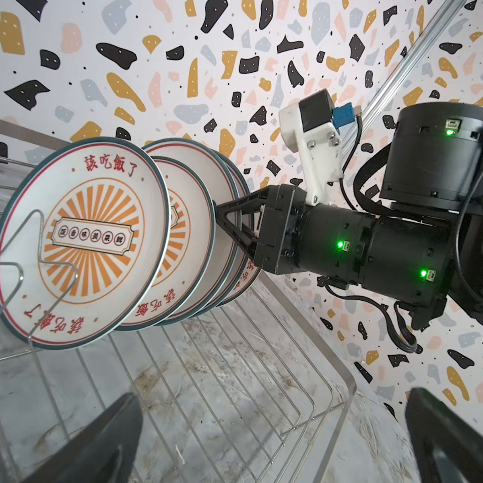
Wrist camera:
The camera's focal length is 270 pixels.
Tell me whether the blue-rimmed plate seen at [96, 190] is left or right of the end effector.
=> left
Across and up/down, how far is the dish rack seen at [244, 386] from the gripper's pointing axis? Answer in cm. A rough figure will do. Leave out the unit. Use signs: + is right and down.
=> (-4, 23)
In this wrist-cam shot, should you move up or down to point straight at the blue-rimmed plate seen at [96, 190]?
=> up
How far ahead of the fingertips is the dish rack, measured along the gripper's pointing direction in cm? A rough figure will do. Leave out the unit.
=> 19
